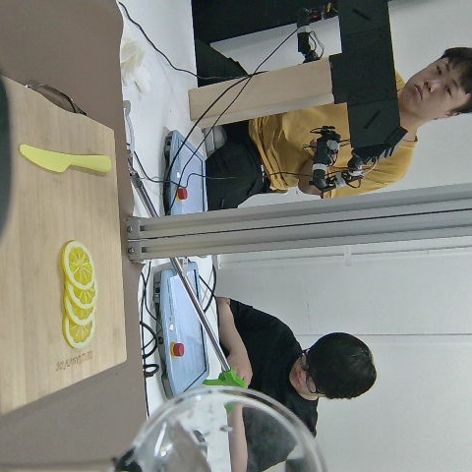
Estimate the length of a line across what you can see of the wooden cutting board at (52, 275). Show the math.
Actual span: about 32.5 cm
Edges: (46, 99), (56, 391)
Span in pixels = sqrt((56 - 46)^2 + (391 - 99)^2) = 292 px
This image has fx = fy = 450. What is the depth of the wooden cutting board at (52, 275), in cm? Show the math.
Distance = focal length * actual span / span in pixels = 450 * 32.5 / 292 = 50.1 cm
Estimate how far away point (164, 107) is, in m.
1.153
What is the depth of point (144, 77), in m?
1.014
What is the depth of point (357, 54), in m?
1.151
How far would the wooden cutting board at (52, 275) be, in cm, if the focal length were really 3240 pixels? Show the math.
Distance = focal length * actual span / span in pixels = 3240 * 32.5 / 292 = 360.6 cm
